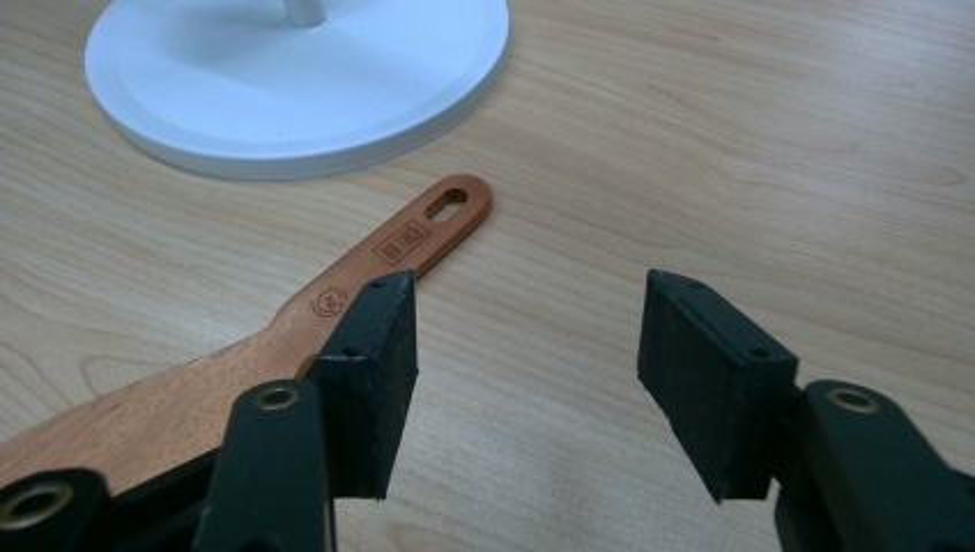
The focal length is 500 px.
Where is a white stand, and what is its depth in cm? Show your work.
Location: (256, 95)
Endpoints: (93, 89), (490, 89)
Apparent size = 490 - 93 = 397 px
True size ≈ 17.9 cm
Distance from the camera = focal length * true size / apparent size = 500 * 17.9 / 397 = 22.5 cm
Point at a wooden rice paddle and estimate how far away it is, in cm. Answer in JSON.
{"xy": [152, 424], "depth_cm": 14.5}
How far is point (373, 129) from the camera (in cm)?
21.0
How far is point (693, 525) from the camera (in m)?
0.14
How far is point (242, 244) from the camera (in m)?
0.19
